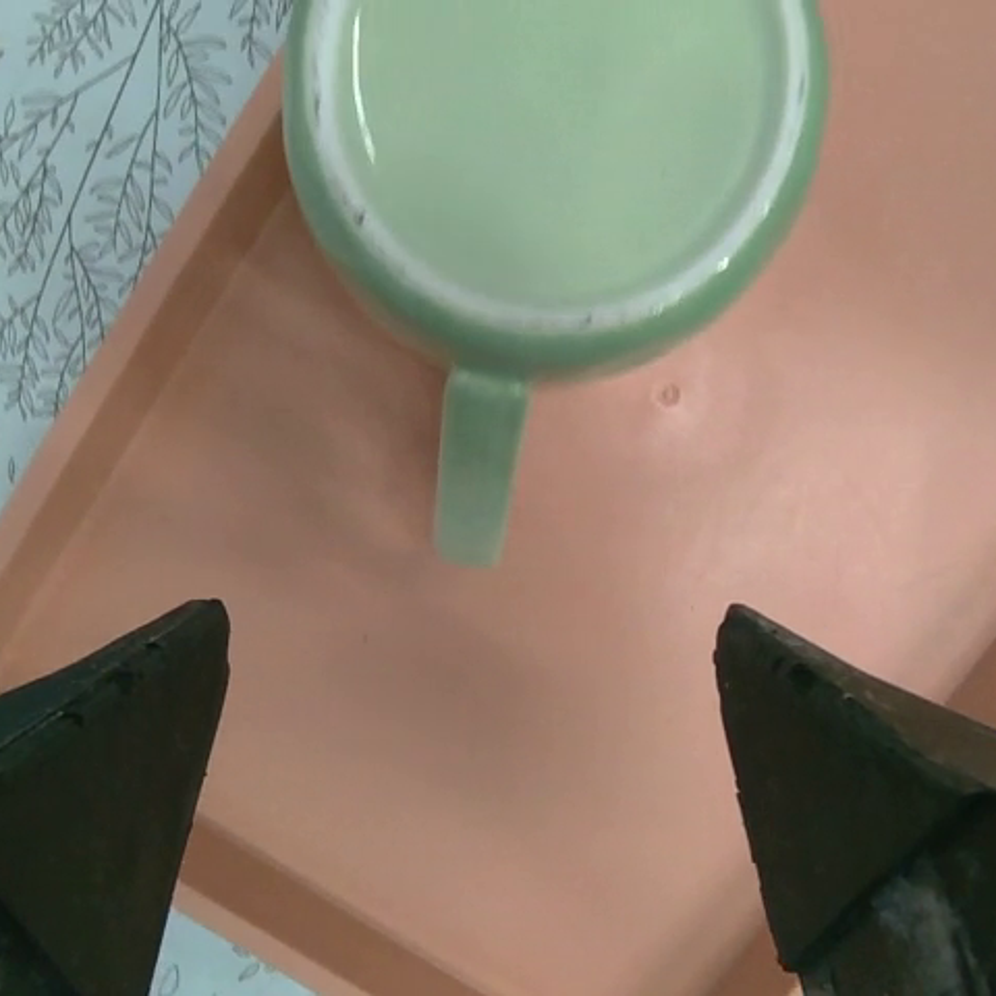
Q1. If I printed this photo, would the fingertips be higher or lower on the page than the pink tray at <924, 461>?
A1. lower

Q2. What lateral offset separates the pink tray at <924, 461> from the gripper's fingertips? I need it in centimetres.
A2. right by 11.2cm

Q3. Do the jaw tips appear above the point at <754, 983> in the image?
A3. yes

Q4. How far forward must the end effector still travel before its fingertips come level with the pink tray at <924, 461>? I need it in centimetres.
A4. 6.8cm

